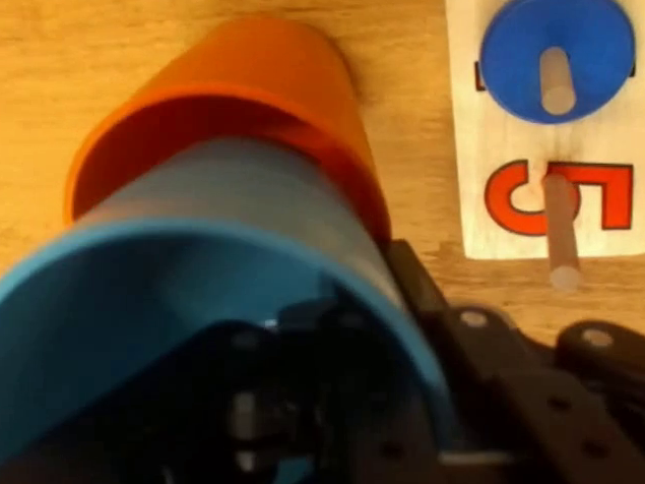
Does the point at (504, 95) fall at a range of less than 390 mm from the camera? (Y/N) Y
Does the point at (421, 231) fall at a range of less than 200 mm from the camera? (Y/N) N
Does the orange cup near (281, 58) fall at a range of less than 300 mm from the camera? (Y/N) Y
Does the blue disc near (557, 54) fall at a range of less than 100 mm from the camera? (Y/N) N
